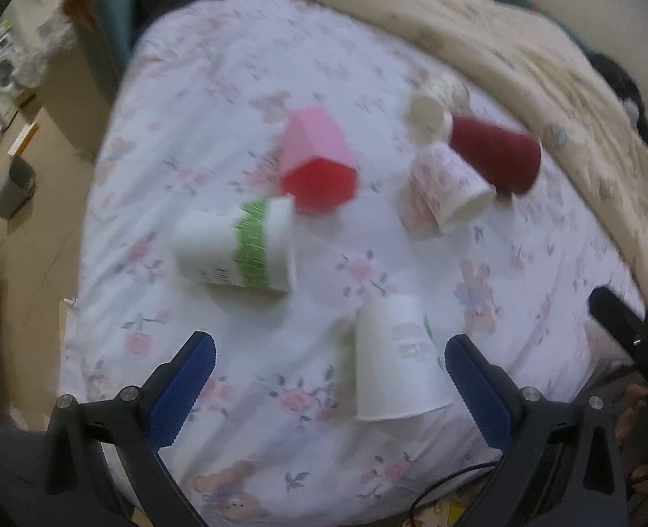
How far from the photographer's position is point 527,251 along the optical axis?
0.266m

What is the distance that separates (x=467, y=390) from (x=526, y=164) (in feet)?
0.920

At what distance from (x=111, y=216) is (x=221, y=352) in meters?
0.163

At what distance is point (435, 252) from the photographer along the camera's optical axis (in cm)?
25.1

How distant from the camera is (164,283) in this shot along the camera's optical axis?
0.199 m

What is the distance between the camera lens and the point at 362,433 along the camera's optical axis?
18.2 cm

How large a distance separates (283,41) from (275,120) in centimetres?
20.4

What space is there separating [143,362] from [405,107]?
411 millimetres

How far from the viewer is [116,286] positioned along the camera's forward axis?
0.179m

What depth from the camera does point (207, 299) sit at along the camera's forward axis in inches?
7.99

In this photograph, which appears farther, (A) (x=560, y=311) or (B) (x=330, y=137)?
(A) (x=560, y=311)

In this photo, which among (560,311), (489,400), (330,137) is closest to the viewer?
(489,400)

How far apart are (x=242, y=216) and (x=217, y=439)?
0.162 m

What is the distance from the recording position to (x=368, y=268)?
0.779 ft

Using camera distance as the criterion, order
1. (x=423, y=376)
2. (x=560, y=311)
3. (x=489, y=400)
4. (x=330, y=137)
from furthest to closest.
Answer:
1. (x=560, y=311)
2. (x=330, y=137)
3. (x=423, y=376)
4. (x=489, y=400)

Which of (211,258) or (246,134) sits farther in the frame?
(246,134)

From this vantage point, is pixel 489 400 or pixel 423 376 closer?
pixel 489 400

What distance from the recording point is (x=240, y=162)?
252 millimetres

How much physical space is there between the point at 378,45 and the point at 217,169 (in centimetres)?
38.1

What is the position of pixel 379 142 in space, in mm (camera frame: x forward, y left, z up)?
(288, -64, 140)

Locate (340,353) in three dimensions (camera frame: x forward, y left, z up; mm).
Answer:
(207, -13, -71)

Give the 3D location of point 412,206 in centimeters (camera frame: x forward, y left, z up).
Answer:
(26.5, -9.1, 5.8)

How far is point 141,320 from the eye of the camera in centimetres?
17.8
